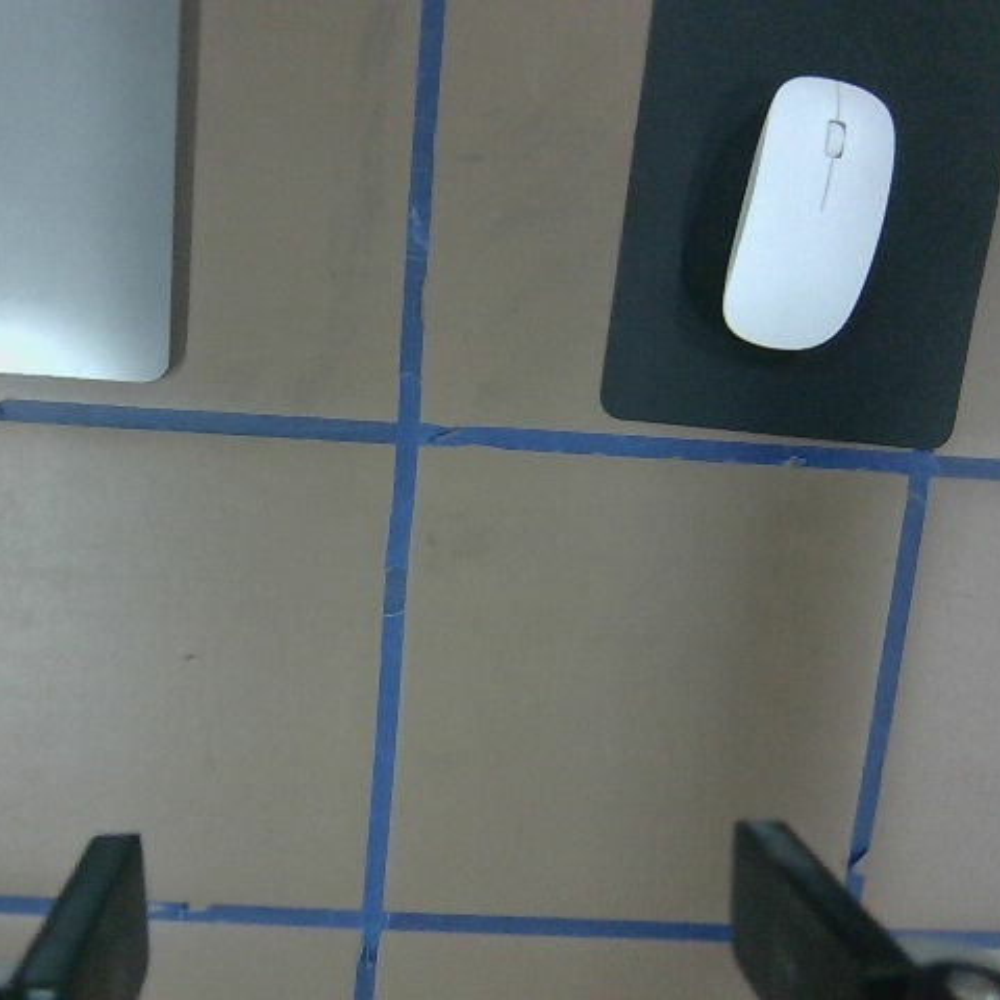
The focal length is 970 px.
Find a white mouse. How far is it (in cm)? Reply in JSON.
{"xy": [809, 211], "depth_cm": 39.9}
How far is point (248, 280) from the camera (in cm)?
42.0
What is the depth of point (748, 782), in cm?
47.0
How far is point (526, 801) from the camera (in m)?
0.47
